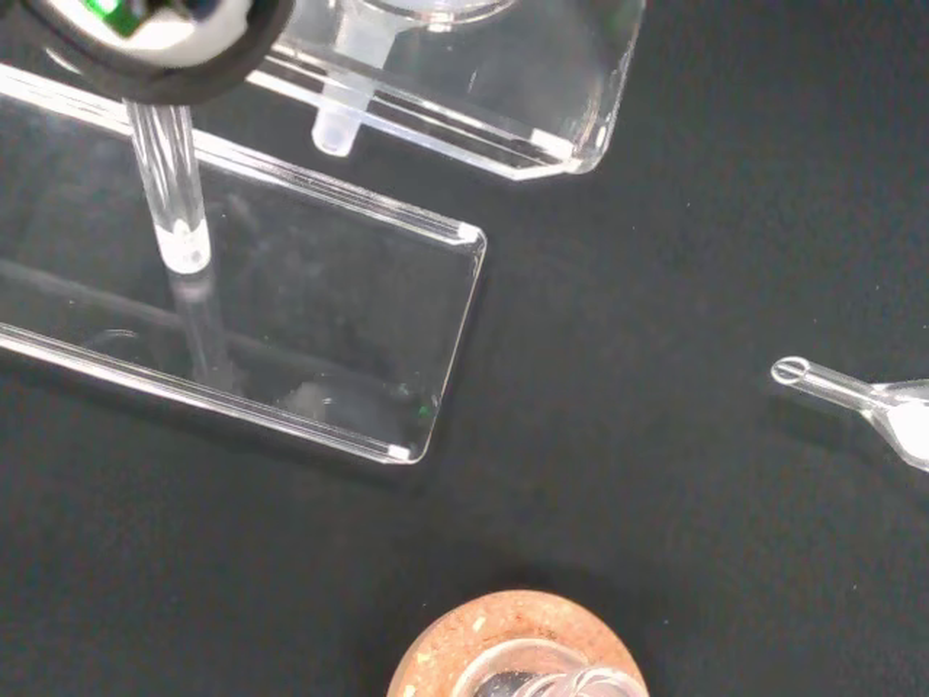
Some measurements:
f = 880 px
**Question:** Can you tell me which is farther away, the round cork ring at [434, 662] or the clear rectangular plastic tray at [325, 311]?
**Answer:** clear rectangular plastic tray

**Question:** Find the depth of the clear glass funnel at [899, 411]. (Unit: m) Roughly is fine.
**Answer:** 0.35

